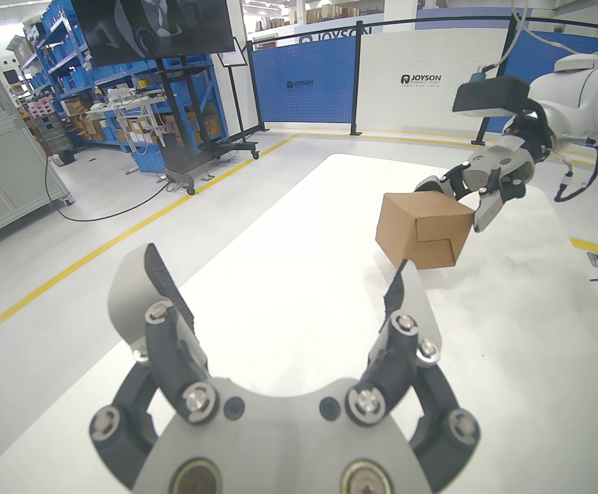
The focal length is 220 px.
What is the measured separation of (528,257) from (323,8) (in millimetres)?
4933

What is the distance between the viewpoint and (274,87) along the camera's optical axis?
10.370 feet

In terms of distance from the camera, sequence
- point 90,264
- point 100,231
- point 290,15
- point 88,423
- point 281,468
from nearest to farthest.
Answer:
point 281,468 → point 88,423 → point 90,264 → point 100,231 → point 290,15

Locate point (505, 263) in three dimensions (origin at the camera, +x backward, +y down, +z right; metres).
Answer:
(-0.360, 0.020, 0.373)

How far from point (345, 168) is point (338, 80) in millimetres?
2813

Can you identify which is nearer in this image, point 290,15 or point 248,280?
point 248,280

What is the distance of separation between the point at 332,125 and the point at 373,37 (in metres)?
1.129

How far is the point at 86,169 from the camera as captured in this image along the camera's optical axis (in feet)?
10.473

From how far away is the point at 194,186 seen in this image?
202.3 cm

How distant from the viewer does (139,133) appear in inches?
102.46

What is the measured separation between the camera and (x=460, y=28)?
1.905m

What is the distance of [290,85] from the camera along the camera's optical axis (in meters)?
3.039

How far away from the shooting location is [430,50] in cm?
210.9

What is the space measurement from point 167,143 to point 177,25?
95.3 centimetres

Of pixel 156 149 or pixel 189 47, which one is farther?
pixel 156 149

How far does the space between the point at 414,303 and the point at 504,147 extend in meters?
0.317

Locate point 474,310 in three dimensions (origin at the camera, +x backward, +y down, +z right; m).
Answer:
(-0.298, 0.082, 0.263)

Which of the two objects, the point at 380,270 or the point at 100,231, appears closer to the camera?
the point at 380,270

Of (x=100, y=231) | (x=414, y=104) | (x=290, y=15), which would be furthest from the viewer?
(x=290, y=15)

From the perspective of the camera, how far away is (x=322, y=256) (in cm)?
40.2

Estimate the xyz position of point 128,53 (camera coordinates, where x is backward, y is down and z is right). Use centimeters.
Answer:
(-150.1, -144.7, -115.4)

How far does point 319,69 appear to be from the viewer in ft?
8.989

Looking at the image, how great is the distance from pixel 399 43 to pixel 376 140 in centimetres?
98.4
